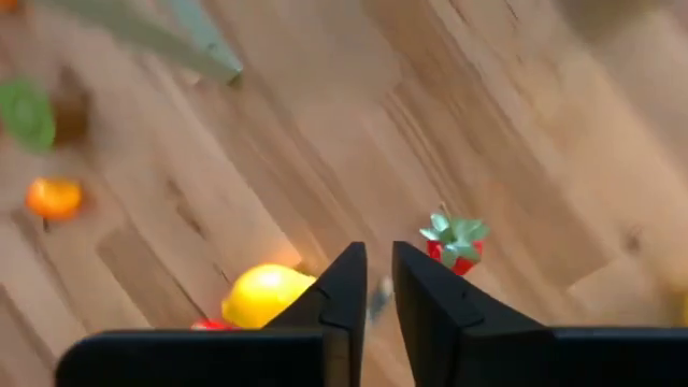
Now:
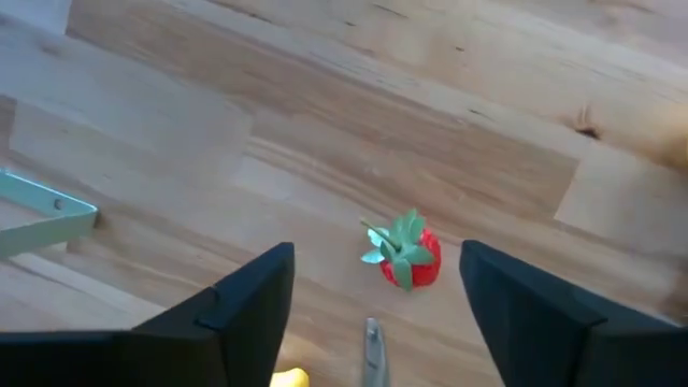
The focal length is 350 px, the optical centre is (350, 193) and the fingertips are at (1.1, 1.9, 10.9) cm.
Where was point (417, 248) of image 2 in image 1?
[469, 247]
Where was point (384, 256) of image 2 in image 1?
[440, 238]
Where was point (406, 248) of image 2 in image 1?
[461, 243]
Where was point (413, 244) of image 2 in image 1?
[467, 243]
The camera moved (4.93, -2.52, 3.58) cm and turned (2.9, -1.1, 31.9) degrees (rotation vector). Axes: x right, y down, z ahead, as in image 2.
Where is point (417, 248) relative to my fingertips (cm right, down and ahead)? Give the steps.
Same point in image 1: (469, 247)
Lens distortion: small
Corrected for the turn = (469, 247) rotated by (-2.9, 1.1, -31.9) degrees = (492, 191)
Disparity in x = 492 - 417 = 75 px
Pixels from centre = 492 - 350 = 142 px
Depth = (focal length × move right - pixels from centre × move ahead) / disparity = (350 × 4.93 - 142 × 3.58) / 75 = (1725.5 - 508.36) / 75 = 1217.14 / 75 = 16.2 cm
Right of the camera = (x - centre x) × depth / focal length = (417 - 350) × 16.2 / 350 = 3.1 cm
Down from the camera = (y - centre y) × depth / focal length = (248 - 193) × 16.2 / 350 = 2.5 cm
Offset = (right, down, depth) - fingertips = (3.1, 2.5, 16.2) - (1.1, 1.9, 10.9) = (2.0, 0.6, 5.3) cm
Between the fingers? no
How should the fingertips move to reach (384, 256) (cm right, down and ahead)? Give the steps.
Same point in image 1: (440, 238)
Lens distortion: small
Corrected for the turn = (440, 238) rotated by (-2.9, 1.1, -31.9) degrees = (462, 199)
Disparity in x = 462 - 384 = 78 px
Pixels from centre = 462 - 350 = 112 px
Depth = (focal length × move right - pixels from centre × move ahead) / disparity = (350 × 4.93 - 112 × 3.58) / 78 = (1725.5 - 400.96) / 78 = 1324.54 / 78 = 17.0 cm
Right of the camera = (x - centre x) × depth / focal length = (384 - 350) × 17.0 / 350 = 1.7 cm
Down from the camera = (y - centre y) × depth / focal length = (256 - 193) × 17.0 / 350 = 3.1 cm
Offset = (right, down, depth) - fingertips = (1.7, 3.1, 17.0) - (1.1, 1.9, 10.9) = (0.6, 1.2, 6.1) cm
Between the fingers? no
